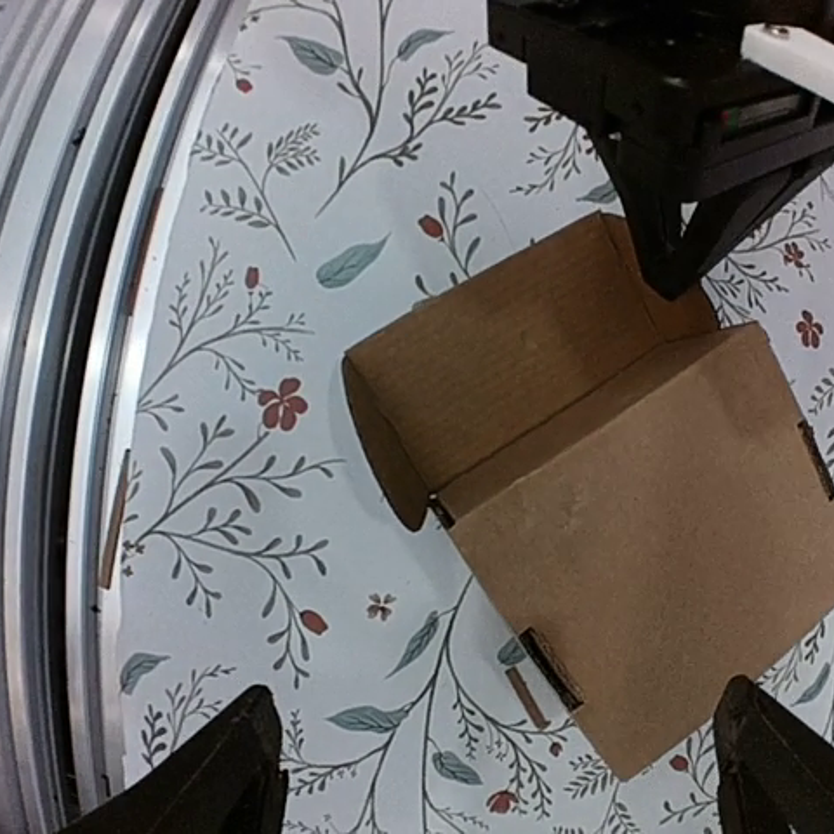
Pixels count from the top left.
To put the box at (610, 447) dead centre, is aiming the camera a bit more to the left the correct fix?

No.

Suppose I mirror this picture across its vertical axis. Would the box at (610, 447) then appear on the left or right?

Left.

